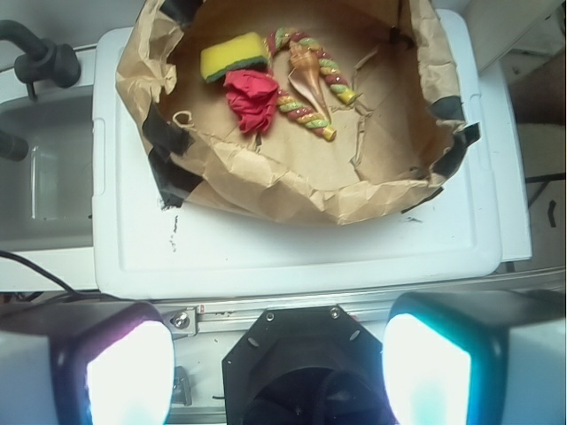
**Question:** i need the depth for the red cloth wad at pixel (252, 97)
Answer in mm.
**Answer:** 250 millimetres

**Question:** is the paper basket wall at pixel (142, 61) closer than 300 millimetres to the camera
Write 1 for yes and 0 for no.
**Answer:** 1

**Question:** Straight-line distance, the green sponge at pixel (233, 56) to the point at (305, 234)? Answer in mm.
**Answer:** 178 millimetres

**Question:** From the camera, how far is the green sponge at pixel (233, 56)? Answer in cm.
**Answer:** 26.0 centimetres

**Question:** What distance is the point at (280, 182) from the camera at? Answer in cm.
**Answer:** 17.6 centimetres

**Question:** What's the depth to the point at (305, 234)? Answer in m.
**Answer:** 0.286 metres

